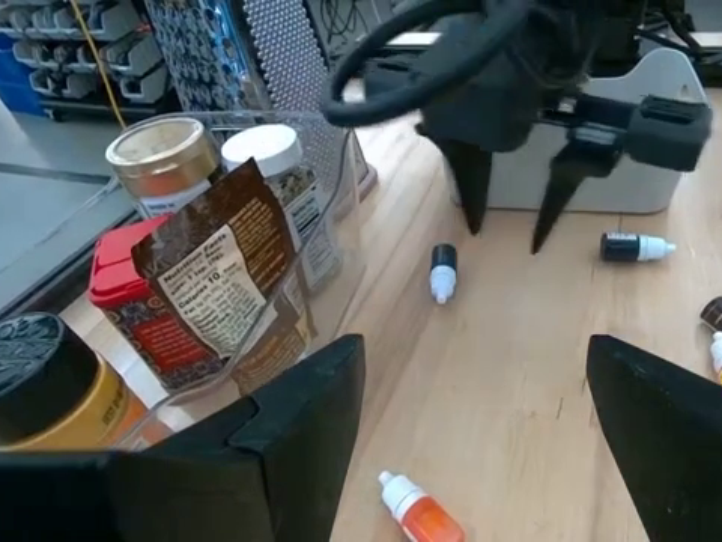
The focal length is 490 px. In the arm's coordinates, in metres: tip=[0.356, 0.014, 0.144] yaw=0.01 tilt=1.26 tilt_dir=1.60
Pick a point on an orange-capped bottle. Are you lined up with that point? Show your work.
Orange-capped bottle: pixel (418, 517)
Where the gripper would land if it went straight down: below the image
Gap right in the image ~ -0.027 m
Gap up in the image ~ 0.027 m
Image right, in the arm's axes = (cos(yaw), sin(yaw)) = (cos(0.01), sin(0.01)) = (1.000, 0.010)
Image up, in the arm's axes = (-sin(yaw), cos(yaw)) = (-0.010, 1.000)
Move = gap right * image right + gap up * image up = -0.027 * (1.000, 0.010) + 0.027 * (-0.010, 1.000) = (-0.027, 0.027) m
Goal = tip + move = (0.356, 0.014) + (-0.027, 0.027) = (0.329, 0.041) m
Distance to move = sqrt((-0.027)**2 + 0.027**2) = 0.038 m
Lined up (within 0.02 m)? 0.038 >= 0.02, so no
